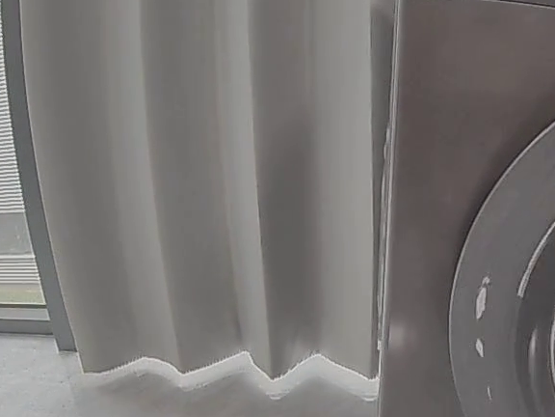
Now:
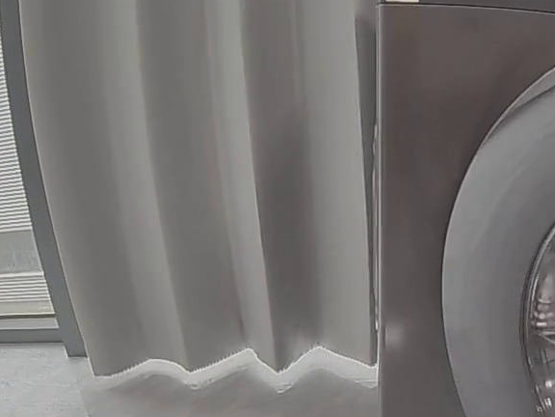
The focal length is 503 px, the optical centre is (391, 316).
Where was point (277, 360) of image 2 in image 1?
[273, 366]
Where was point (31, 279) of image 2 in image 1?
[30, 264]
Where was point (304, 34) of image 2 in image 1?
[317, 26]
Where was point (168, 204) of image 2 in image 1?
[166, 199]
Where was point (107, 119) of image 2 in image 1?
[106, 107]
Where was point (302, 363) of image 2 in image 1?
[298, 371]
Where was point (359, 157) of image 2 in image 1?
[369, 159]
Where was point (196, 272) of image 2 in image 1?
[192, 271]
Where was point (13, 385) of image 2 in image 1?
[2, 377]
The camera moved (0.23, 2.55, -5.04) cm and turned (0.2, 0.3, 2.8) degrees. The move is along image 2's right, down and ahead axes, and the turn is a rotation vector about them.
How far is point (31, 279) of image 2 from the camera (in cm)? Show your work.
Match in image 1: (30, 264)
Lens distortion: too large to triangulate
Depth by eye ≈ 127.9 cm
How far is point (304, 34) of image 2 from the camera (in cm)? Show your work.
Match in image 1: (317, 26)
Lens distortion: too large to triangulate
Depth by eye ≈ 88.1 cm
